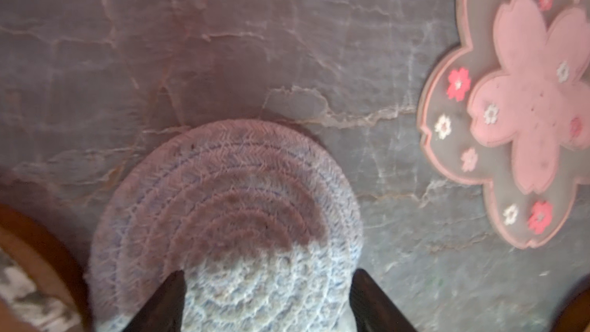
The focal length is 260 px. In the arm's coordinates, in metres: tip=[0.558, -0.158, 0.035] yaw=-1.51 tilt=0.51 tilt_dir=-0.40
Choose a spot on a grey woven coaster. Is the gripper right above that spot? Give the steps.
Grey woven coaster: pixel (235, 206)
Where the gripper would land: (260, 268)
Gap right in the picture ≈ -0.010 m
Gap up in the picture ≈ 0.024 m
Picture right, in the arm's axes = (cos(yaw), sin(yaw)) = (cos(-1.51), sin(-1.51)) = (0.061, -0.998)
Picture up, in the arm's axes = (-sin(yaw), cos(yaw)) = (0.998, 0.061)
Move = gap right × picture right + gap up × picture up = -0.010 × (0.061, -0.998) + 0.024 × (0.998, 0.061) = (0.023, 0.011) m
Target = tip + move = (0.558, -0.158) + (0.023, 0.011) = (0.581, -0.147) m
Distance to move = √(0.023² + 0.011²) = 0.025 m
Lined up (within 0.02 m)? 0.025 ≥ 0.02, so no
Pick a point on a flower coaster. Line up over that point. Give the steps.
Flower coaster: pixel (527, 109)
Where the gripper would land: (260, 268)
Gap right in the picture ≈ 0.151 m
Gap up in the picture ≈ 0.063 m
Picture right, in the arm's axes = (cos(yaw), sin(yaw)) = (cos(-1.51), sin(-1.51)) = (0.061, -0.998)
Picture up, in the arm's axes = (-sin(yaw), cos(yaw)) = (0.998, 0.061)
Move = gap right × picture right + gap up × picture up = 0.151 × (0.061, -0.998) + 0.063 × (0.998, 0.061) = (0.072, -0.147) m
Target = tip + move = (0.558, -0.158) + (0.072, -0.147) = (0.630, -0.305) m
Distance to move = √(0.072² + (-0.147)²) = 0.164 m
Already lined up (within 0.02 m)? 0.164 ≥ 0.02, so no
